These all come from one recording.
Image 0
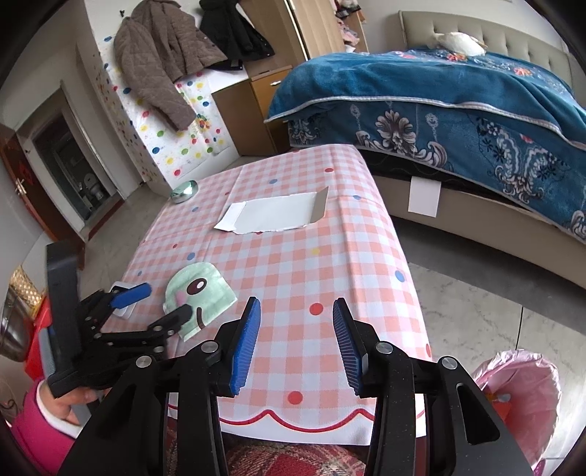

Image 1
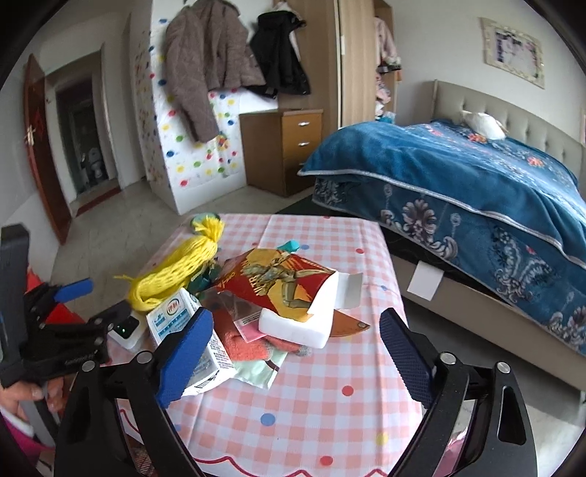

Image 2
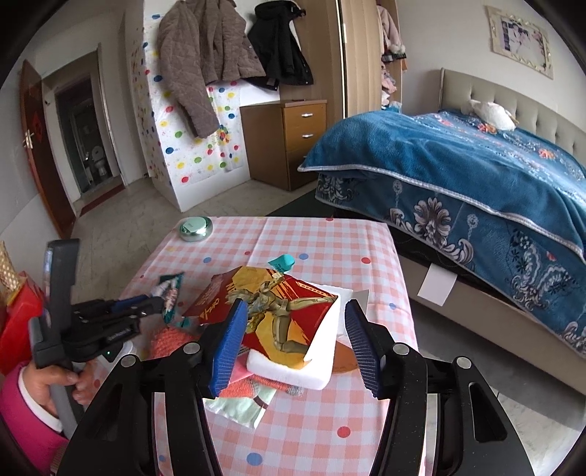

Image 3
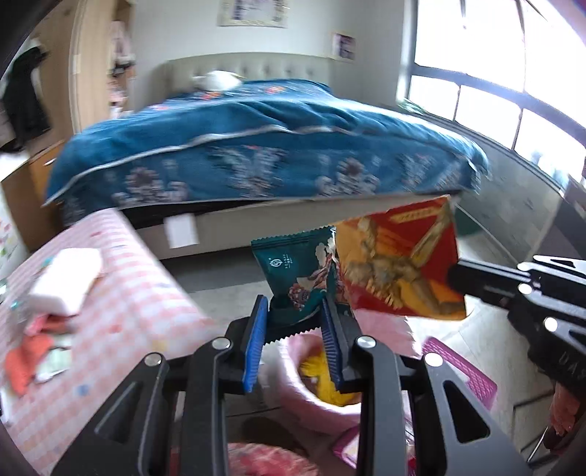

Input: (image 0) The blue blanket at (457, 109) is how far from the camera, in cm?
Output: 28.2 cm
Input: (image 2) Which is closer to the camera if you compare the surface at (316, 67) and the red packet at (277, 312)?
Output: the red packet at (277, 312)
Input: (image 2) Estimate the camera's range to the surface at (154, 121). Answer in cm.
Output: 98.5 cm
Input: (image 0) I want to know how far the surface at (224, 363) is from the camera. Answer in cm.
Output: 6.7 cm
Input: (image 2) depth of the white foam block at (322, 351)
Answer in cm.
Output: 16.9 cm
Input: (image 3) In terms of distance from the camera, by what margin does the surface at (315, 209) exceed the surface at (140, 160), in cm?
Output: 31.1 cm
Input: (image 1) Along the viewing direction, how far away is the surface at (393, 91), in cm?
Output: 176.9 cm
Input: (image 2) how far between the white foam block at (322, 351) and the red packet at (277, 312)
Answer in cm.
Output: 5.0 cm
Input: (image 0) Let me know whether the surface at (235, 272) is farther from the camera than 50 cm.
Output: no
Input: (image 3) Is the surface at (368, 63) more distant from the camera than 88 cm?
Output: yes
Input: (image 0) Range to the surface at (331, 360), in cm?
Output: 16.5 cm
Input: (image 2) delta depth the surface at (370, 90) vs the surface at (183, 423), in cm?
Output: 132.1 cm
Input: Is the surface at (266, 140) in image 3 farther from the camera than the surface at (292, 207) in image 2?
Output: no
